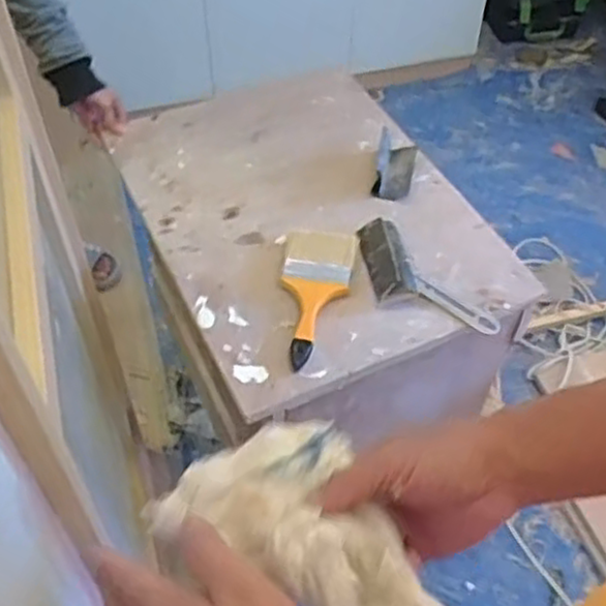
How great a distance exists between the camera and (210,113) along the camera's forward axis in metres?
1.255

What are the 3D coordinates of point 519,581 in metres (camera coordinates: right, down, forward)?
(0.382, 0.490, 1.349)

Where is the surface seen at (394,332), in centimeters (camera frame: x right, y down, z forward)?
(11.5, 3.7, 96.1)

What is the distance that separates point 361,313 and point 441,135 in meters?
1.326

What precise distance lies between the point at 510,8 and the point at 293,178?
158.7 centimetres

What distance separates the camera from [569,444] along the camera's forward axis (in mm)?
442

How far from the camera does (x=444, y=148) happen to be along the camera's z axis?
214.4cm

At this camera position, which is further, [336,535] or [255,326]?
[255,326]

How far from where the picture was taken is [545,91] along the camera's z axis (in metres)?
2.363

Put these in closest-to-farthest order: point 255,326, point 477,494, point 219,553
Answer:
point 219,553 < point 477,494 < point 255,326

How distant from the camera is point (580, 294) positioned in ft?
5.915

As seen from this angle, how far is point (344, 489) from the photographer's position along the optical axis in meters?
0.457

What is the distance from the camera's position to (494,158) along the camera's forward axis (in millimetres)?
2126

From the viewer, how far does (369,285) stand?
3.319 ft

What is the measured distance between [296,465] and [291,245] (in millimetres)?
577

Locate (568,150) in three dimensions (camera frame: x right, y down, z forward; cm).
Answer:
(74.9, -43.1, 214.7)

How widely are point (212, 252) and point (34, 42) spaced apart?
0.451m

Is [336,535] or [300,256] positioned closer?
[336,535]

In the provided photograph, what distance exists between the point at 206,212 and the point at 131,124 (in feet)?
0.749

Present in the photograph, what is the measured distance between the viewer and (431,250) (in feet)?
3.439

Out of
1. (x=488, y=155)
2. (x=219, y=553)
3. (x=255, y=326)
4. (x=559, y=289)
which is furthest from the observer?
(x=488, y=155)

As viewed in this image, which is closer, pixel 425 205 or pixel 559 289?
pixel 425 205

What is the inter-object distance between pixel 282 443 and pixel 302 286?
50.8 centimetres
